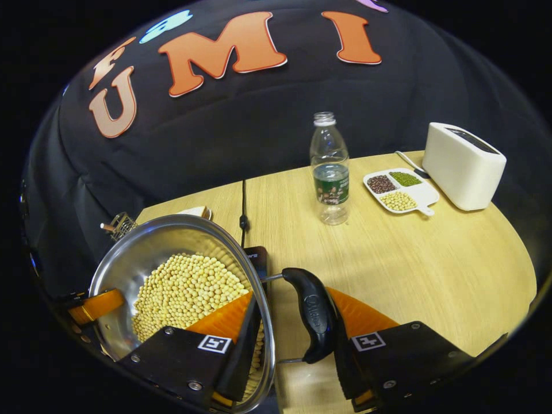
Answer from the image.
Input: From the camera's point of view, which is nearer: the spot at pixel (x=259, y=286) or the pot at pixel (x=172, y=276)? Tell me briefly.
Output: Should be the spot at pixel (x=259, y=286).
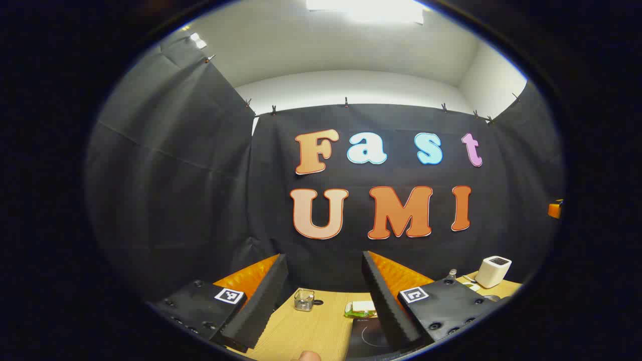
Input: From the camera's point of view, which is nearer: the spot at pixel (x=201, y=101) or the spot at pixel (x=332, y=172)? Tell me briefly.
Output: Should be the spot at pixel (x=201, y=101).
